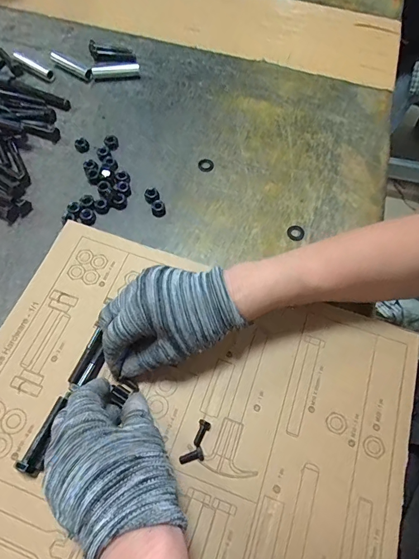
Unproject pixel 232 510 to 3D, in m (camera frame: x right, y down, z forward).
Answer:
(0.018, 0.180, 0.289)

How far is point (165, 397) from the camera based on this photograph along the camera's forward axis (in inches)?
12.94

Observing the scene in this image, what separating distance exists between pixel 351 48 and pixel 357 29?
0.058 meters

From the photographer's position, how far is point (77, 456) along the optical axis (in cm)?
23.5

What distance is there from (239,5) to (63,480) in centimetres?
72.3

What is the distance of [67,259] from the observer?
386mm

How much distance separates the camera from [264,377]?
0.338 m

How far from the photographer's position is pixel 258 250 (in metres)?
0.409

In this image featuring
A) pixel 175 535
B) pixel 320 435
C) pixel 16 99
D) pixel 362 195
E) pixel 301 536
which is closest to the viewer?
pixel 175 535

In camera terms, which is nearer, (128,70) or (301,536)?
(301,536)

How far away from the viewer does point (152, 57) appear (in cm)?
55.5

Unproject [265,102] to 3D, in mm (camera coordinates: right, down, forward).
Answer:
(78, -245, 515)

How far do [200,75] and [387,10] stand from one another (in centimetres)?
36.7

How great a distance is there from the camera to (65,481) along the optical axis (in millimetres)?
234

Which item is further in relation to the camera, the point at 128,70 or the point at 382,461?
the point at 128,70

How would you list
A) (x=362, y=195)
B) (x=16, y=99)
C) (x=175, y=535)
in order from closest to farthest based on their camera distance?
(x=175, y=535), (x=362, y=195), (x=16, y=99)

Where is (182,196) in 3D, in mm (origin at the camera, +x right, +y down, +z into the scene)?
(-31, -98, 441)

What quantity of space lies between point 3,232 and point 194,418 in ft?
0.968

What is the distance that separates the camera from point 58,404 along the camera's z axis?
31.5 cm

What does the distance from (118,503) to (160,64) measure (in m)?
0.557

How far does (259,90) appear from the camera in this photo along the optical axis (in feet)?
1.728

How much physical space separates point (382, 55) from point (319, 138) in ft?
0.686

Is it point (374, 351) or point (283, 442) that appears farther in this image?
point (374, 351)
